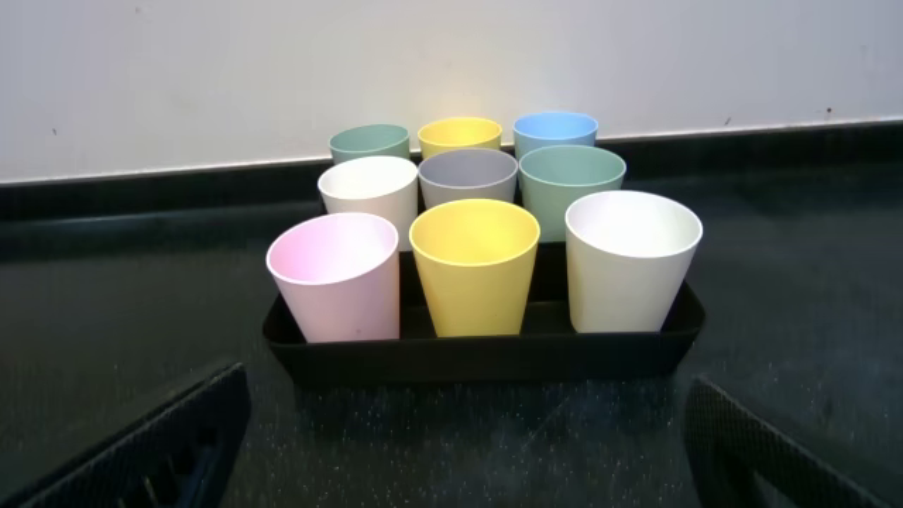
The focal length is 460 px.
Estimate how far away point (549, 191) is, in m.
0.310
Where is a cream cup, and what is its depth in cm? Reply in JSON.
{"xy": [634, 257], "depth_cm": 22.6}
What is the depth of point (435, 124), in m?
0.416
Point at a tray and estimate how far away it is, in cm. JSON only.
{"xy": [480, 354], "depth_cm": 26.3}
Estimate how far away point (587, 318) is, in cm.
27.0
